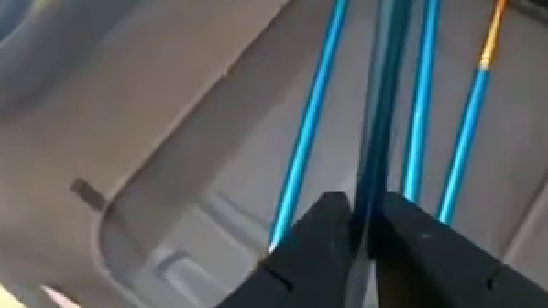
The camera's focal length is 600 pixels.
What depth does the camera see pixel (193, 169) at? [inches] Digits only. 8.5
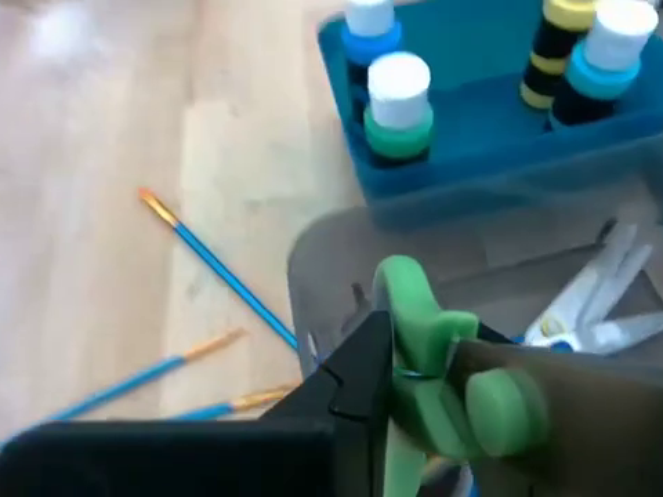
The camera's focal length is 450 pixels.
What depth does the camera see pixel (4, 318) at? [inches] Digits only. 11.0
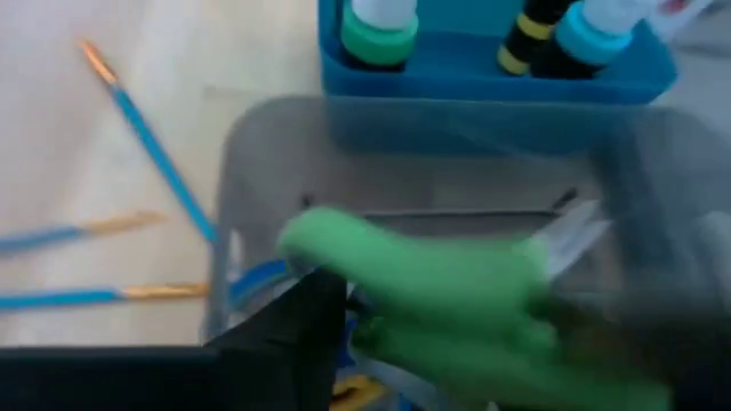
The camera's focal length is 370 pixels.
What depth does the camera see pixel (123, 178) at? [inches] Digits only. 7.5
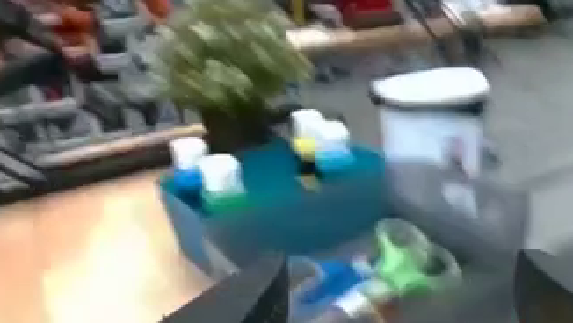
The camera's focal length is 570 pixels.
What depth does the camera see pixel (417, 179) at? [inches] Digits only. 18.1
